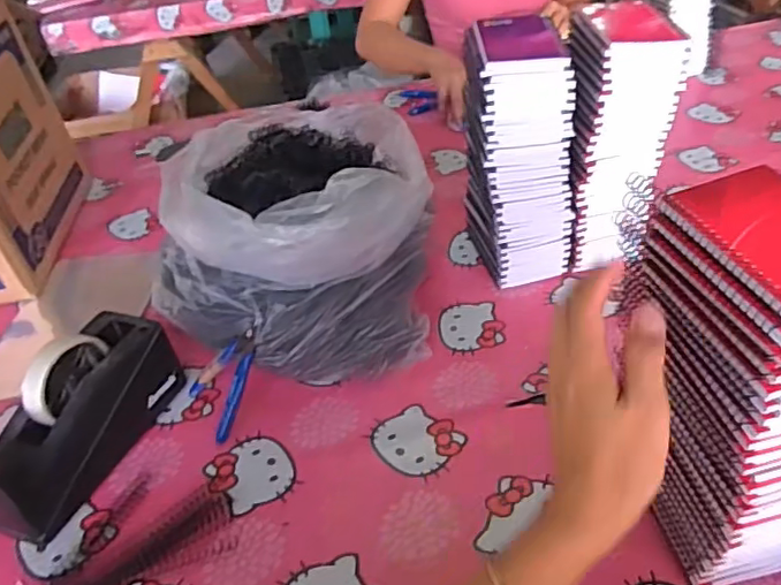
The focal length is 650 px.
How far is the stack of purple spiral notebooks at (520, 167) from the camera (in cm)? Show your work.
Endpoints: (520, 16), (520, 286)
True span ≈ 31.2 cm
Span in pixels = 286 − 16 = 270 px
Depth = focal length × true span ÷ span in pixels = 650 × 31.2 ÷ 270 = 75.1 cm
